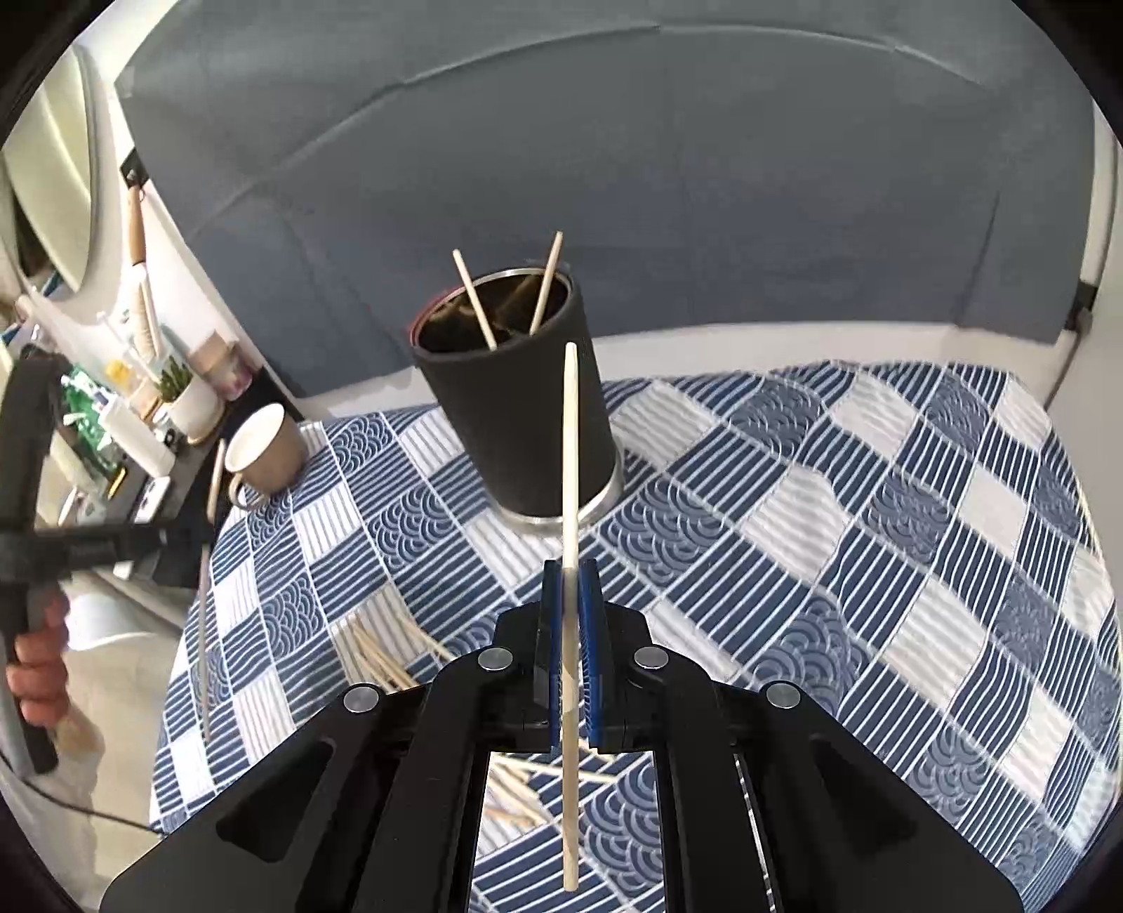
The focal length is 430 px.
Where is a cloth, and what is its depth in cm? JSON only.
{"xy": [879, 537], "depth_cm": 25.2}
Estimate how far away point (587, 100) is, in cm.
24.9
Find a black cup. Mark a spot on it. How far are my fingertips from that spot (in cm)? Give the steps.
Where the fingertips would meet: pixel (563, 587), depth ≈ 12.9 cm
Black cup: pixel (500, 397), depth ≈ 23.0 cm
Ahead = object depth - fingertip depth = 23.0 - 12.9 = 10.1 cm
Right of the fingertips ≈ -3.3 cm
Down from the fingertips ≈ -7.4 cm
Distance = √(ahead² + right² + down²) = √(10.1² + (-3.3)² + (-7.4)²) = 12.9 cm
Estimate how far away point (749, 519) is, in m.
0.292
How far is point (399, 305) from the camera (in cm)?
43.1
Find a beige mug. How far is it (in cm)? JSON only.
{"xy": [267, 454], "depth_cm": 39.0}
